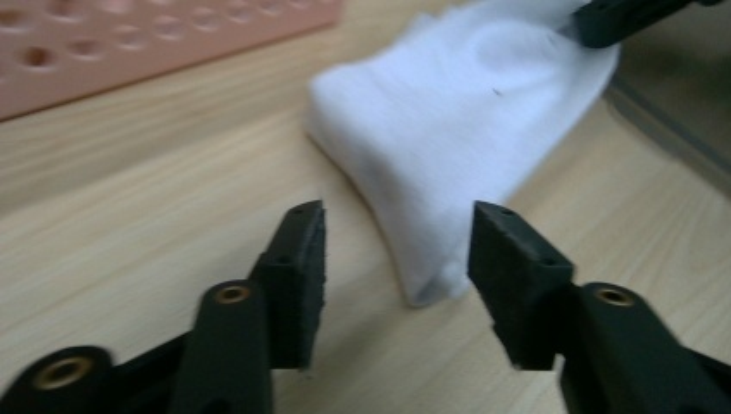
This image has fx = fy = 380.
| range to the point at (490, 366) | 5.0 inches |
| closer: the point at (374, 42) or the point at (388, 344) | The point at (388, 344) |
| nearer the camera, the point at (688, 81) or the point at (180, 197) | The point at (180, 197) |
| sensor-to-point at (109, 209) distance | 5.2 inches |
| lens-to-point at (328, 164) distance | 6.2 inches |
